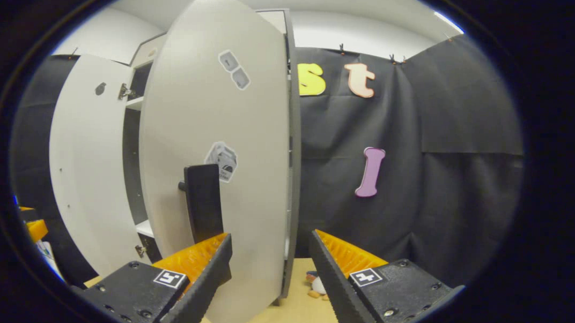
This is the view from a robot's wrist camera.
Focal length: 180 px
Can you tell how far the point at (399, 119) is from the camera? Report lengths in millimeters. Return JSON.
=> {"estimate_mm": 787}
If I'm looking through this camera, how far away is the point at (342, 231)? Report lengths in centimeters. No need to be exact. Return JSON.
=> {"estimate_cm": 82}
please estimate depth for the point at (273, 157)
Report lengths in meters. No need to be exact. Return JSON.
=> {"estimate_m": 0.30}
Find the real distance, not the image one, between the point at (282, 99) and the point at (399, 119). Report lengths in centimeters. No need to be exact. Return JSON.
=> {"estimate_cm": 82}
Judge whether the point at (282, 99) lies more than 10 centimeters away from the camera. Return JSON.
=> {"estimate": true}
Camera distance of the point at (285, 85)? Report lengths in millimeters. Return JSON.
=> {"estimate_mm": 306}
